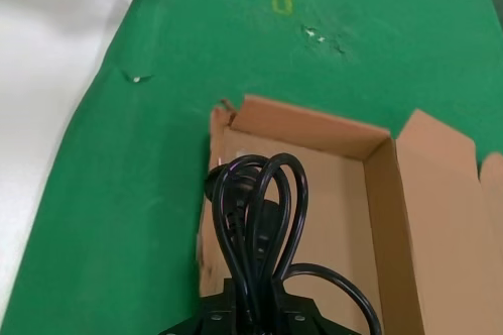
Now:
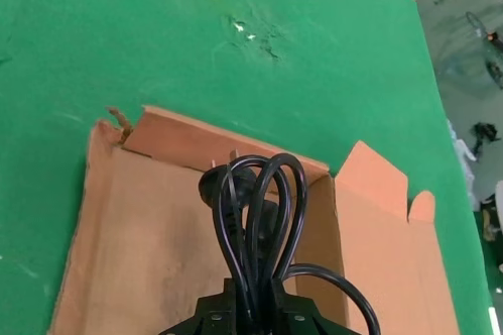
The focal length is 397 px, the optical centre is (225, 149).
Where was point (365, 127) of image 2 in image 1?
[431, 102]
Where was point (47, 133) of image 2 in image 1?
[181, 122]
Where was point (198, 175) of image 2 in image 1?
[286, 145]
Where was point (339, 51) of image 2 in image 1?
[403, 41]
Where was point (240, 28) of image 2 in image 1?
[311, 34]
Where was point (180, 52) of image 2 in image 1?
[266, 58]
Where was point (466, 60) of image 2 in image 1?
out of view
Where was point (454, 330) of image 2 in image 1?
out of view
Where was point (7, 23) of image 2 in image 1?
[151, 52]
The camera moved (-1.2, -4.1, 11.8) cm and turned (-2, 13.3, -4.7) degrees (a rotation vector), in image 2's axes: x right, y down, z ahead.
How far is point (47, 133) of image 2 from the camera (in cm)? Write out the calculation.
Same point in image 1: (181, 122)
Lens distortion: small
Without the rotation = (181, 122) rotated by (2, -13.3, 4.7) degrees = (86, 98)
Shift in x = 86 - 47 = 39 px
Pixels from centre = 86 - 225 = -139 px
Depth = (focal length * move right - pixels from centre * move ahead) / shift = (397 * (-1.2) - (-139) * 11.8) / 39 = (-476.4 - (-1640.2)) / 39 = 1163.8 / 39 = 29.8 cm
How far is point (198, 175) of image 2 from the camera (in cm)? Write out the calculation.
Same point in image 1: (286, 145)
Lens distortion: small
Without the rotation = (286, 145) rotated by (2, -13.3, 4.7) degrees = (194, 132)
Shift in y = 132 - 175 = -43 px
Pixels from centre = 132 - 149 = -17 px
Depth = (focal length * move down - pixels from centre * move ahead) / shift = (397 * (-4.1) - (-17) * 11.8) / (-43) = (-1627.7 - (-200.6)) / (-43) = -1427.1 / (-43) = 33.2 cm
